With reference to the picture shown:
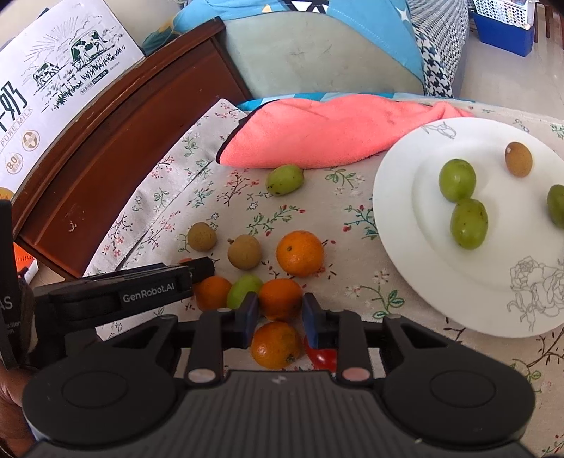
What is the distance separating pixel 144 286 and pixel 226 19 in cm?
44.4

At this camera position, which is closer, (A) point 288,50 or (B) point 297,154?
(B) point 297,154

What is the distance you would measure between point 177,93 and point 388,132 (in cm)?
31.7

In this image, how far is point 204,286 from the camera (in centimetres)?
19.5

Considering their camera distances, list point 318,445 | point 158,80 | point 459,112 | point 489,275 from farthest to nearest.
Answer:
1. point 158,80
2. point 459,112
3. point 489,275
4. point 318,445

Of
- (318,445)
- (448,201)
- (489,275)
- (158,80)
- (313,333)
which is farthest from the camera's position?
(158,80)

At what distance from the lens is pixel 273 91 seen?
427 mm

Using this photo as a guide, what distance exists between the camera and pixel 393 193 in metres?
0.184

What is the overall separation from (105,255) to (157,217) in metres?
0.092

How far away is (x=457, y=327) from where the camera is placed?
124 millimetres

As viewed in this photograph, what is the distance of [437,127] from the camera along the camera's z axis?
0.199m

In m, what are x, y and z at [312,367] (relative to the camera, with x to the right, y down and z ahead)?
(0.021, 0.082, 0.150)

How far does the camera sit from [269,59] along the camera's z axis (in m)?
0.366

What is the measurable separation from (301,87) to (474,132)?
29.3 cm

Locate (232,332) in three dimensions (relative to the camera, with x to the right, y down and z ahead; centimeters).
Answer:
(-1.7, 3.5, 9.1)

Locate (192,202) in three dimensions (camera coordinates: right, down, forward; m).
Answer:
(-0.106, -0.044, 0.312)

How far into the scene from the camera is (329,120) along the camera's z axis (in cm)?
25.4

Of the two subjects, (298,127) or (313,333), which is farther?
(298,127)

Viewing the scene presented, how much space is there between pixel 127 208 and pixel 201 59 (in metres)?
0.272

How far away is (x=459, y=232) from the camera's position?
0.444 feet

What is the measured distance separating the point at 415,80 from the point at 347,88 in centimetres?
10.5

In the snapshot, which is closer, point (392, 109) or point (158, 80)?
point (392, 109)

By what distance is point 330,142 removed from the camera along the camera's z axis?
0.790ft
